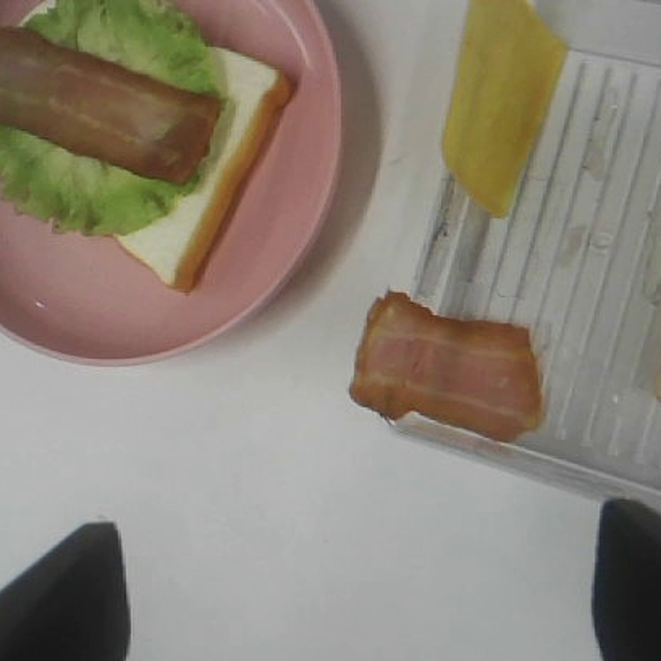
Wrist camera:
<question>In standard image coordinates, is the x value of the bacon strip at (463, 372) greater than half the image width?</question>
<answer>Yes</answer>
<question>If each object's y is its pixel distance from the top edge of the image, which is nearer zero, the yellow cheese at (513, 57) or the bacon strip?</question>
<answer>The yellow cheese</answer>
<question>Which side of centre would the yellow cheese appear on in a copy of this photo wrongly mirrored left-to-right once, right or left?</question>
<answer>Left</answer>
